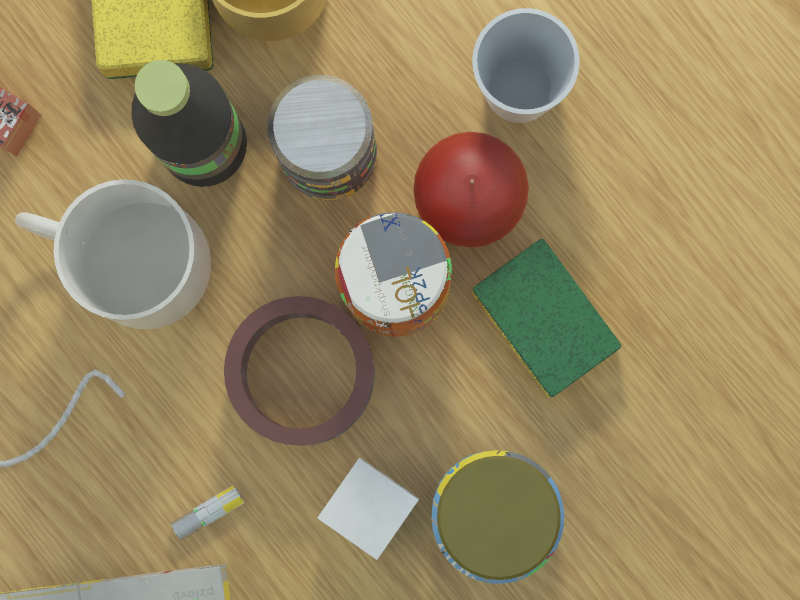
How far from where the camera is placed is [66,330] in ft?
4.827

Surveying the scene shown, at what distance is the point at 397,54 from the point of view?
1481 mm

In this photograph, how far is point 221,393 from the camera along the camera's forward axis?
146.7 cm

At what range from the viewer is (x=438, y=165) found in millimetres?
1411

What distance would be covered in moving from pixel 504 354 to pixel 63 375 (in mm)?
300

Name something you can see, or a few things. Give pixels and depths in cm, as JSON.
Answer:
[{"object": "cup", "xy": [525, 63], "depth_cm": 147.5}, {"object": "battery", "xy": [207, 512], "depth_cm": 144.7}]

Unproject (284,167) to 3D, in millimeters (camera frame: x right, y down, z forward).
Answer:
(-73, -84, 1375)

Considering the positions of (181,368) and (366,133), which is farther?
(181,368)

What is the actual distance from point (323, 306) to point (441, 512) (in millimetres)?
176

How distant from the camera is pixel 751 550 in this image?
1.453 metres

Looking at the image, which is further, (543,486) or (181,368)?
(181,368)

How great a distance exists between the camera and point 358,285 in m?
1.350

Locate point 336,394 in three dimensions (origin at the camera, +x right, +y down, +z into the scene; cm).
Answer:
(-4.3, 6.4, 146.5)

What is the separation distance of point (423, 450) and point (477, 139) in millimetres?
214

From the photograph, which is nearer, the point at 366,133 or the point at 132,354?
the point at 366,133

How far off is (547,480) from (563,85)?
0.864 feet

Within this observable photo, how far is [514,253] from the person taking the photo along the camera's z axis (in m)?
1.470

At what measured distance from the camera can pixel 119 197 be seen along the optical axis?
4.687 ft
